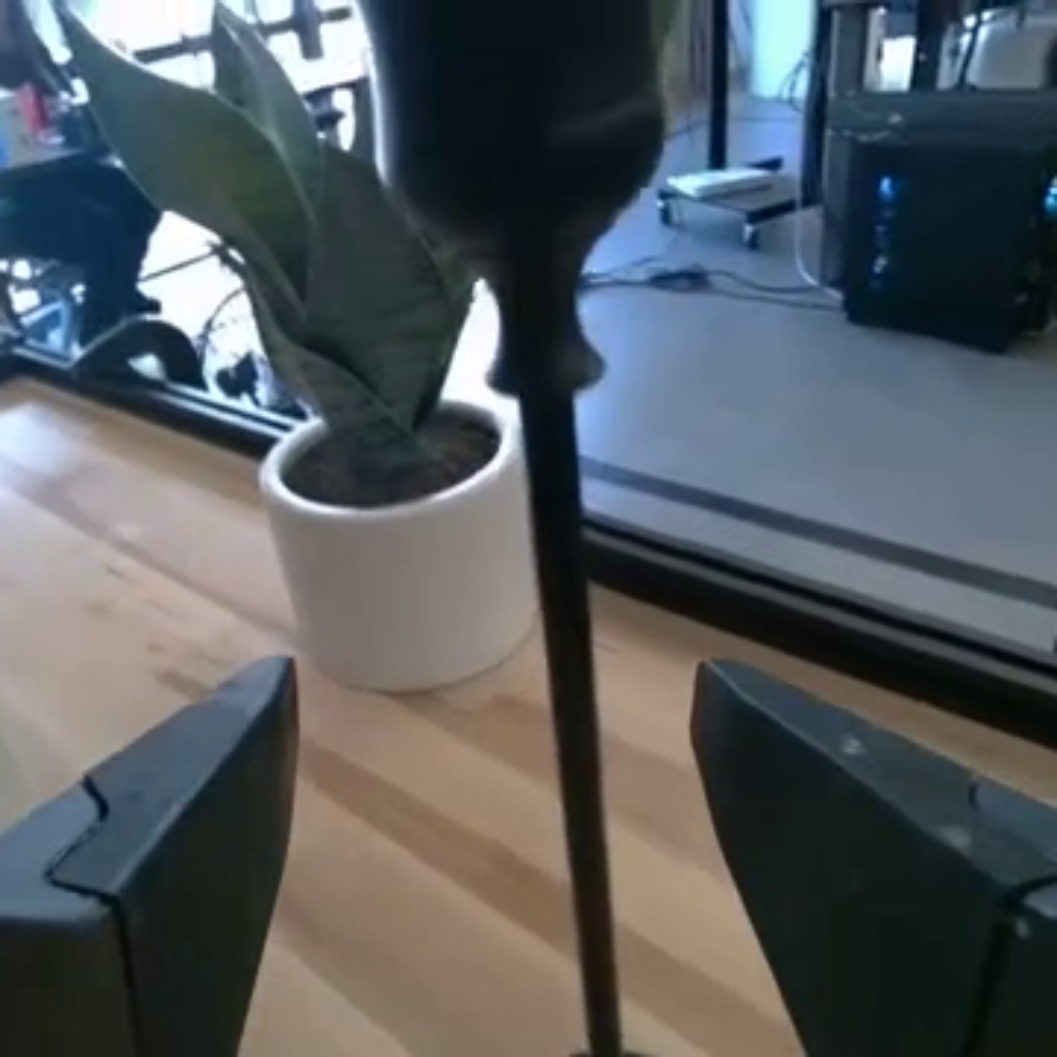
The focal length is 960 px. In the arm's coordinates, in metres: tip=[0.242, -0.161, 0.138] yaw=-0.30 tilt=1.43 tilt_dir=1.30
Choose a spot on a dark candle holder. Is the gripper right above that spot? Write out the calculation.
Dark candle holder: pixel (518, 77)
Spot straight below the gripper: (515, 694)
Offset right in the image ≈ 0.008 m
Offset up in the image ≈ -0.004 m
Image right, in the arm's axes = (cos(yaw), sin(yaw)) = (cos(-0.30), sin(-0.30)) = (0.955, -0.296)
Image up, in the arm's axes = (-sin(yaw), cos(yaw)) = (0.296, 0.955)
Move = offset right · image right + offset up · image up = 0.008 · (0.955, -0.296) + (-0.004) · (0.296, 0.955) = (0.006, -0.006) m
New position = tip + move = (0.242, -0.161) + (0.006, -0.006) = (0.248, -0.167) m
Distance to move = √(0.006² + (-0.006)²) = 0.008 m
Lined up (within 0.02 m)? 0.008 < 0.02, so yes
